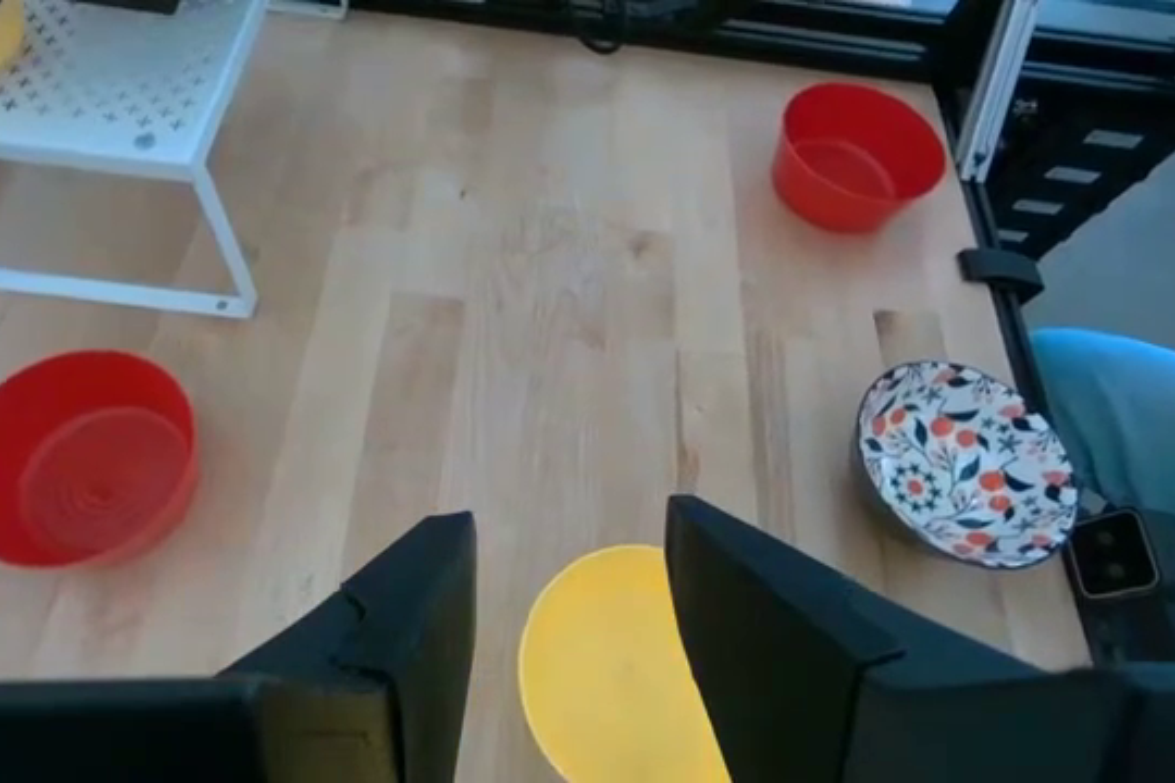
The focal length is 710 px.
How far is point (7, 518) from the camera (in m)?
0.36
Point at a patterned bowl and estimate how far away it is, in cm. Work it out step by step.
Pixel: (960, 453)
Opposite edges: (927, 544), (1006, 386)
Apparent span = √((1006 - 927)² + (544 - 386)²) = 177 px
True span ≈ 10.2 cm
Depth = focal length × true span / apparent span = 710 × 10.2 / 177 = 40.9 cm
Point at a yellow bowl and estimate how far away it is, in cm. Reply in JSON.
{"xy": [608, 688], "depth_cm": 35.4}
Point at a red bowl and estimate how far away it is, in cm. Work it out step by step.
Pixel: (70, 475)
Opposite edges: (59, 356), (79, 561)
Apparent span = √((79 - 59)² + (561 - 356)²) = 206 px
True span ≈ 11.0 cm
Depth = focal length × true span / apparent span = 710 × 11.0 / 206 = 37.9 cm
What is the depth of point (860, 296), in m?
0.49
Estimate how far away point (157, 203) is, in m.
0.48
